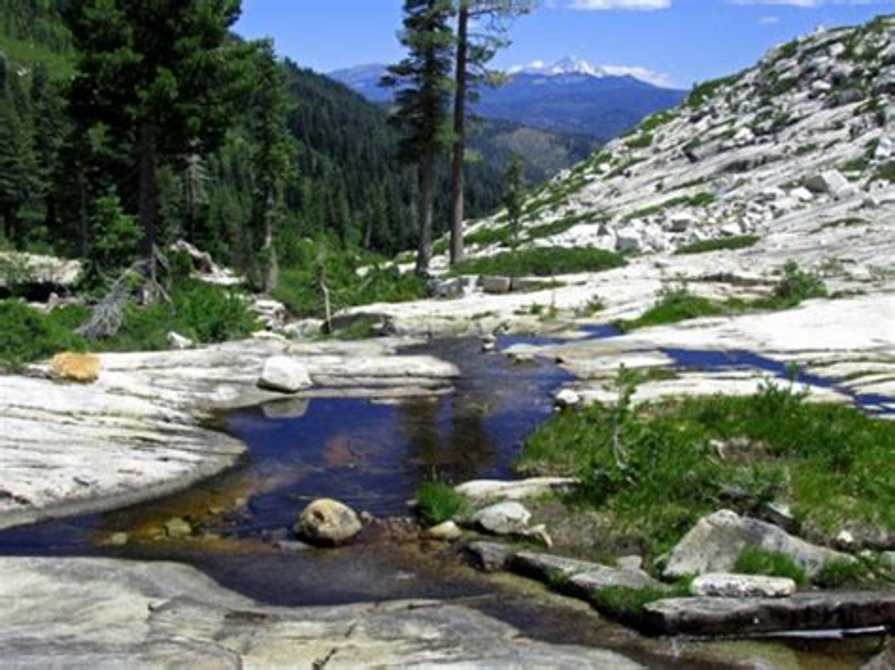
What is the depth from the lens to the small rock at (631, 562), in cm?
1257.4
